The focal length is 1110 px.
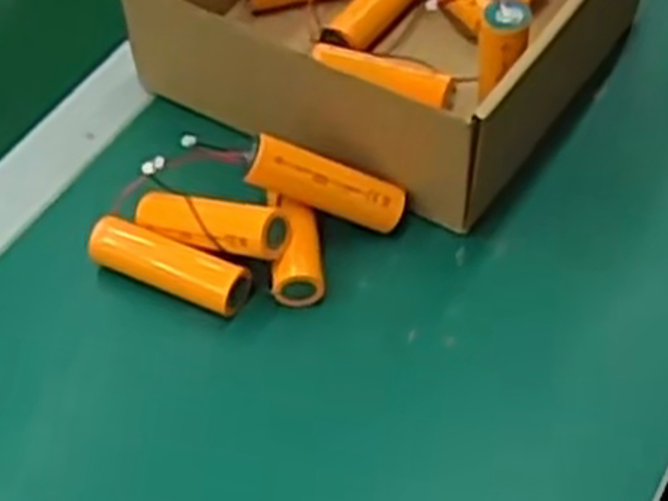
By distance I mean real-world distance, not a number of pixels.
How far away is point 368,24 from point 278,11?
4.9 centimetres

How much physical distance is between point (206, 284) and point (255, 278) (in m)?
0.022

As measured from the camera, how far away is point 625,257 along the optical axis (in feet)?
1.551

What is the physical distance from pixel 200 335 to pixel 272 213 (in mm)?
61

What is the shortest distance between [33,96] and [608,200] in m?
1.365

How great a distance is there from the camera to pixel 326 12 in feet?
1.948

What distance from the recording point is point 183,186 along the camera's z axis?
19.39 inches

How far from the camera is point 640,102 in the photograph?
0.551m

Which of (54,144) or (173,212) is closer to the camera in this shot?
(173,212)

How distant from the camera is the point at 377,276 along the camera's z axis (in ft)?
1.579

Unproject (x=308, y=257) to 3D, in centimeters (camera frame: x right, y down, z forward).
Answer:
(-1.1, 0.3, 46.5)

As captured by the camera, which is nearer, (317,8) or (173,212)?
(173,212)

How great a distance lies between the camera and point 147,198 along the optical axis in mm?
489

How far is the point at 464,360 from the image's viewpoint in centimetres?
45.6

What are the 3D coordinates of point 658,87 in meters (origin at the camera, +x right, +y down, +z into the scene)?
(0.162, -0.081, 0.559)

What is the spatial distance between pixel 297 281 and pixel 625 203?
0.151 m

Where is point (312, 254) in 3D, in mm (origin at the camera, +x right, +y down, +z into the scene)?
(-9, 2, 467)

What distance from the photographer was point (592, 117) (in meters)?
0.546

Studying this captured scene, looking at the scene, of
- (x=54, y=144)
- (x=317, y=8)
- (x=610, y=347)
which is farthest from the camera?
(x=317, y=8)

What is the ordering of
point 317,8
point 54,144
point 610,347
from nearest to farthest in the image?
point 610,347 → point 54,144 → point 317,8

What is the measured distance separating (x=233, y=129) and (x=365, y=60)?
0.240ft

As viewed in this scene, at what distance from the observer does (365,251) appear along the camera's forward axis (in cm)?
49.0
